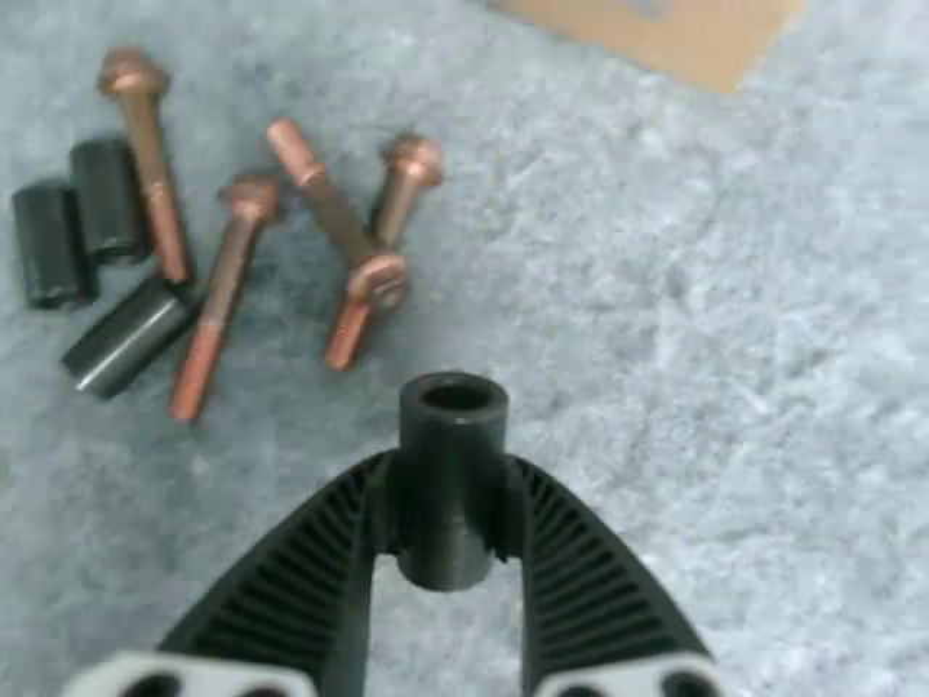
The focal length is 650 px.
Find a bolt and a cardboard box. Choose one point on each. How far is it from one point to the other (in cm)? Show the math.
Bolt: pixel (250, 196), depth ≈ 19.4 cm
Cardboard box: pixel (704, 42), depth ≈ 20.3 cm
Difference across the image ≈ 14.6 cm
Depth difference = 20.3 - 19.4 = 0.9 cm
Straight-line distance = √(difference across the image² + depth difference²) = √(14.6² + 0.9²) = 14.6 cm
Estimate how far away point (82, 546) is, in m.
0.183
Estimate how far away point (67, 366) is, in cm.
18.2
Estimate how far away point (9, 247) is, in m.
0.202
